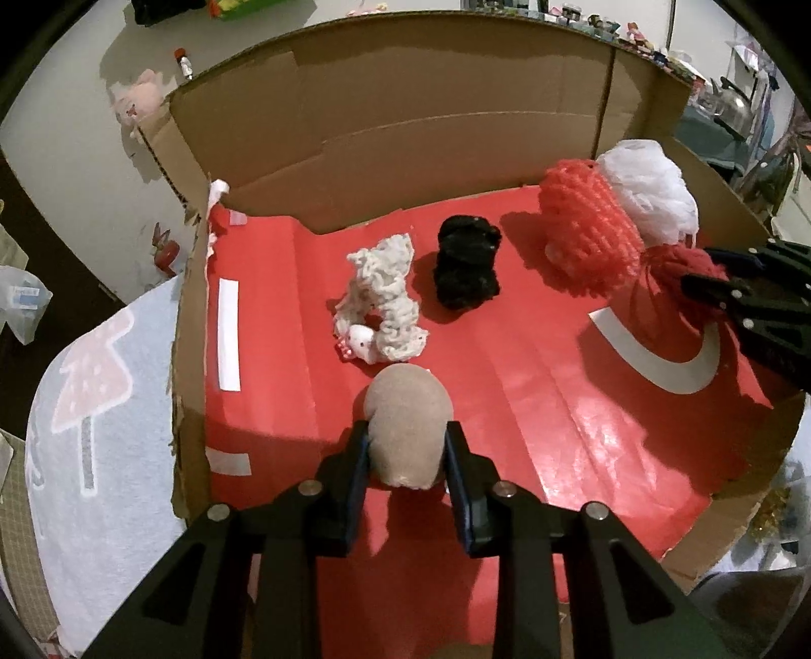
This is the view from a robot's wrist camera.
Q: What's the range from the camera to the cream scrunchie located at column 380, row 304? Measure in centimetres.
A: Estimated at 12.7 centimetres.
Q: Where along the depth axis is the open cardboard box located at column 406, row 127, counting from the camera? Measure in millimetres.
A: The open cardboard box located at column 406, row 127 sits about 146 millimetres away.
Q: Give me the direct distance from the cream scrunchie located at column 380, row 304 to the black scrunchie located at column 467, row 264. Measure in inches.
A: About 1.8 inches apart.
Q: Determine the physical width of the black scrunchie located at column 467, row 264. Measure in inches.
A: Maybe 1.1 inches.
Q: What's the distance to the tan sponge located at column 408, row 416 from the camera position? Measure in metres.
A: Looks like 0.105 metres.
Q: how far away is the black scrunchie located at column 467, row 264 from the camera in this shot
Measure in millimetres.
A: Depth: 139 millimetres.
